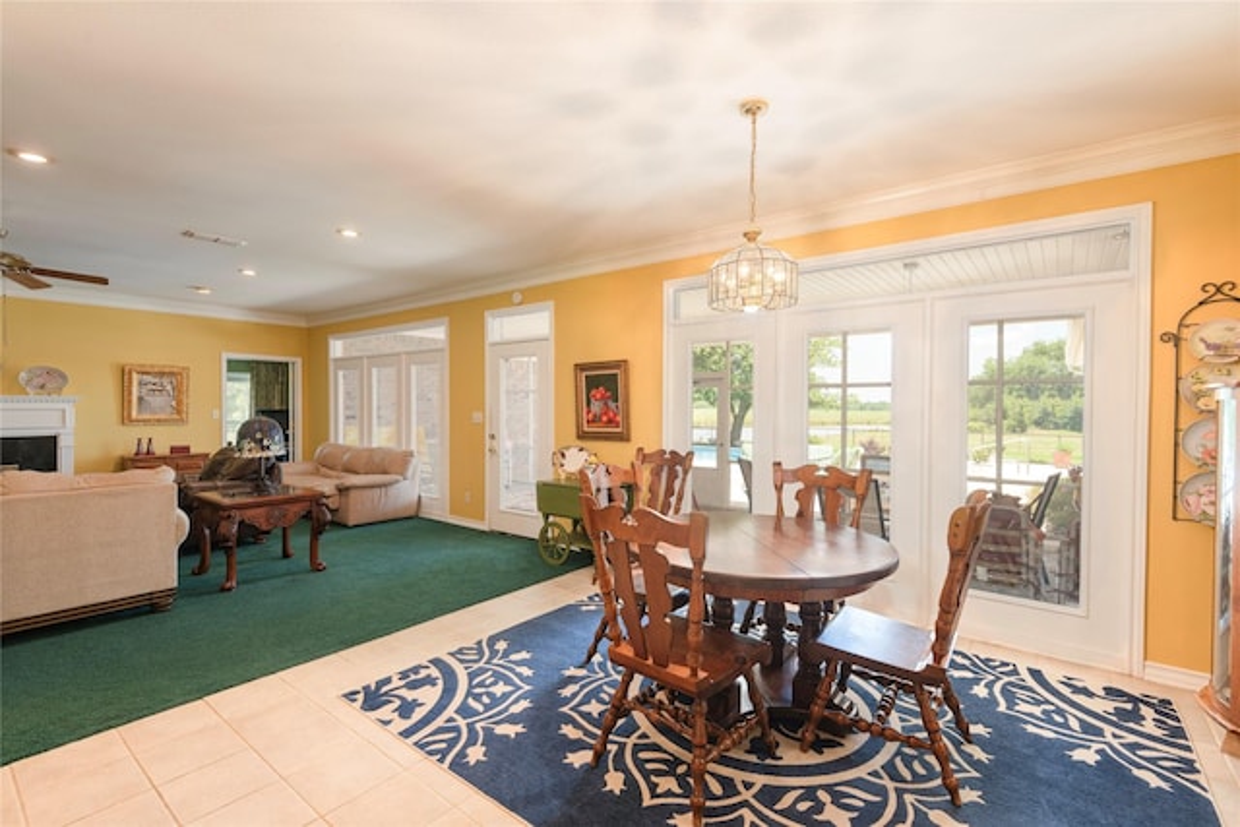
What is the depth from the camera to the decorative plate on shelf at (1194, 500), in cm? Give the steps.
Edge pixels: (1198, 472), (1198, 522)
Actual span parallel to the image plane ≈ 22.4 cm
Span in the image = 522 - 472 = 50 px
Focal length ≈ 570 px
Distance from the camera = focal length * actual span / span in the image = 570 * 22.4 / 50 = 255.4 cm
